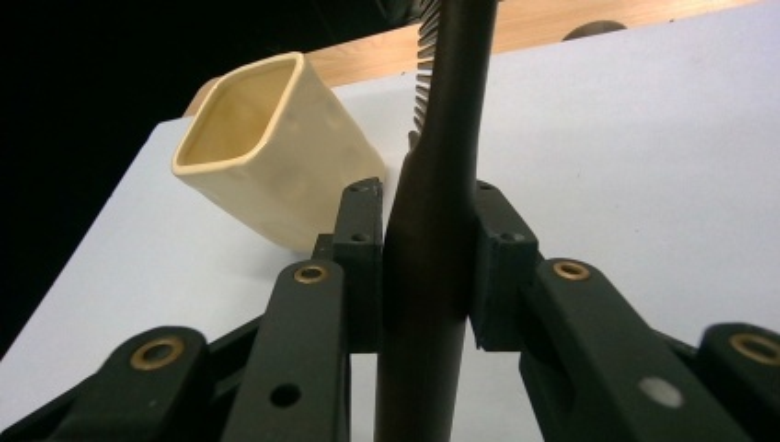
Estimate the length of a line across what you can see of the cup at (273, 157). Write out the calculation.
Real size ≈ 9.6 cm
Endpoints: (223, 208), (335, 96)
Apparent size = √((335 − 223)² + (208 − 96)²) = 158 px
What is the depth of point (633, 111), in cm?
24.1
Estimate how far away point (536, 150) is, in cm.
25.9
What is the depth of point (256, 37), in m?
1.382
